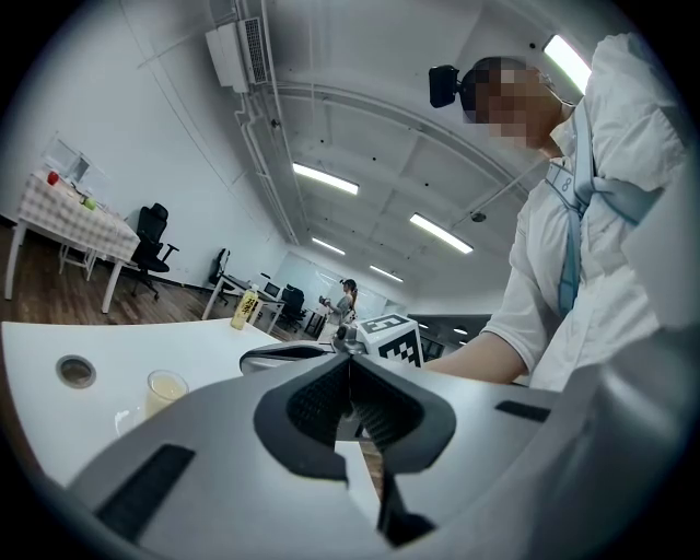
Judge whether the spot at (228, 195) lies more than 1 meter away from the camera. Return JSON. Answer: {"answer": true}
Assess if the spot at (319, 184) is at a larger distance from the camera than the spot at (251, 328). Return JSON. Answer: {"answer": true}
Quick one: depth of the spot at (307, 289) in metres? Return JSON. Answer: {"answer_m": 5.47}
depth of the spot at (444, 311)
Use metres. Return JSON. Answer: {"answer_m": 4.18}
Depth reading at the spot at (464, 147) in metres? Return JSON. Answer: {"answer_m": 1.56}
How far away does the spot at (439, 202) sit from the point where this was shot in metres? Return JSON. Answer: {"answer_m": 2.77}
